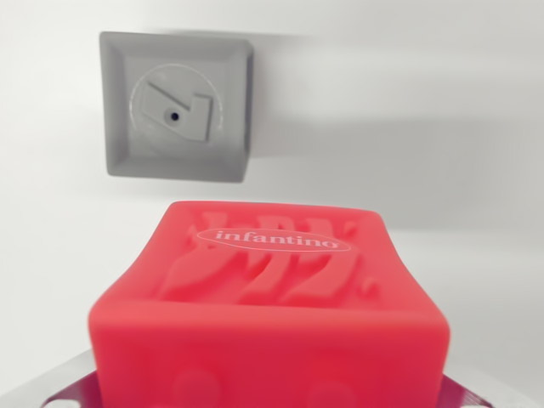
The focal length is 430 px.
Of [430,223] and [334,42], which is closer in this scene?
[334,42]

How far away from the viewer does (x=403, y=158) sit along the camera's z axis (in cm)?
22.3

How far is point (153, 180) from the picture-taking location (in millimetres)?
227

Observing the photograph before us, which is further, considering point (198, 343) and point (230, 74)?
point (230, 74)

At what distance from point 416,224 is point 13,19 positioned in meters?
0.23

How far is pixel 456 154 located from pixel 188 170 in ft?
0.45

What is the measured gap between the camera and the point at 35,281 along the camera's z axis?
0.24 metres

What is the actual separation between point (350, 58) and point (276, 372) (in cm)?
17.4

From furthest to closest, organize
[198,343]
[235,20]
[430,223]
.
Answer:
[430,223] > [235,20] > [198,343]

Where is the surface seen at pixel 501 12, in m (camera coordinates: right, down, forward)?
(0.105, -0.091, 0.203)

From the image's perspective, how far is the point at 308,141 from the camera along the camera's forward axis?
0.725 feet

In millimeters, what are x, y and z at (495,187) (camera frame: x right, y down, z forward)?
(114, -9, 228)

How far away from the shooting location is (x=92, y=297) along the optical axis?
247 mm

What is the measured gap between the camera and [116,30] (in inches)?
8.11

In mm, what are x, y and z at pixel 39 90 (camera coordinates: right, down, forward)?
(-118, -57, 214)

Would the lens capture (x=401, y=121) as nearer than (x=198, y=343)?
No

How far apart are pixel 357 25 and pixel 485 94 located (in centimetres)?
7.2

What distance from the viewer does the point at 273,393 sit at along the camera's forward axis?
0.07 metres

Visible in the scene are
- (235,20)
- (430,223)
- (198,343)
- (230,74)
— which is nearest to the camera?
(198,343)

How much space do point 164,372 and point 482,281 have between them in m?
0.22

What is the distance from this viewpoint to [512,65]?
0.21m

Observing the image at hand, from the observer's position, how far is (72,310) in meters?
0.25

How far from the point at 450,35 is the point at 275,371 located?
19.2cm
